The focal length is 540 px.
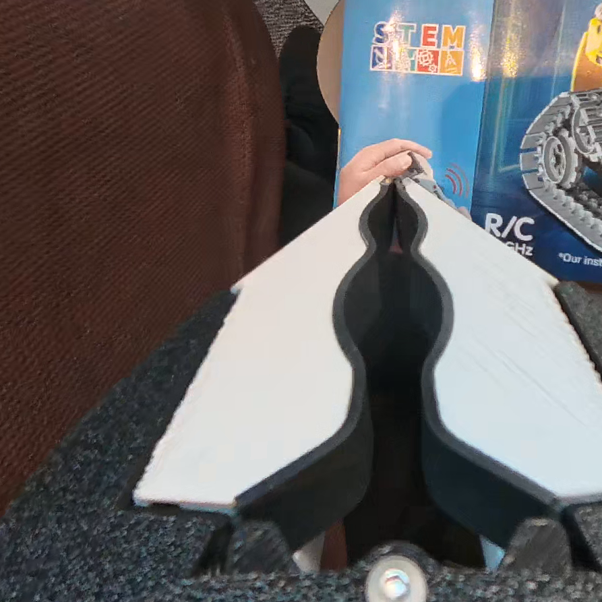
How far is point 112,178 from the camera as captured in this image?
12.0 centimetres

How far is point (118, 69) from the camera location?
0.390ft

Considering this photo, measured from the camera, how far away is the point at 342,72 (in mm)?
143

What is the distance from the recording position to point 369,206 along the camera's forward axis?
11.8cm

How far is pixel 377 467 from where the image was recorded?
204mm

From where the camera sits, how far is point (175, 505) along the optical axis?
2.74 inches

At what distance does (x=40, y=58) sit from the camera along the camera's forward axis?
0.11 metres

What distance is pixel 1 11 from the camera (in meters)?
0.10

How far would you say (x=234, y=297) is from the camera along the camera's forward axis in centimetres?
9.9

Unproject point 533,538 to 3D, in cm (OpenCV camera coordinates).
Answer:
(2.6, 2.6, 5.9)
